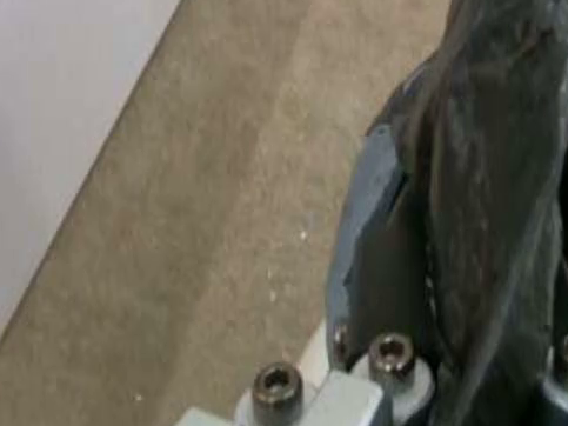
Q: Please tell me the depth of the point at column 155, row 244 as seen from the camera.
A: Roughly 589 mm from the viewpoint.
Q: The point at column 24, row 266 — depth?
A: It's 552 mm away.
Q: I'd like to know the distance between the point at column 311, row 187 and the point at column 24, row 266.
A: Straight line: 268 mm.
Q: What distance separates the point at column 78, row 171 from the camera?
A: Around 596 mm.
